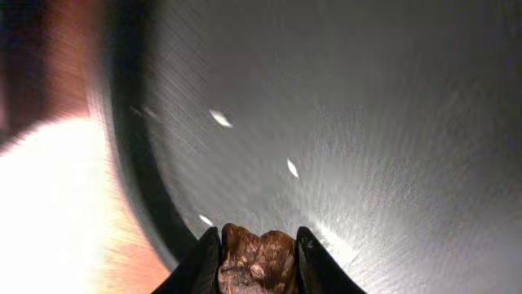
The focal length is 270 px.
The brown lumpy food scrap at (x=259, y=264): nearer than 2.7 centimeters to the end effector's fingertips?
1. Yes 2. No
1. Yes

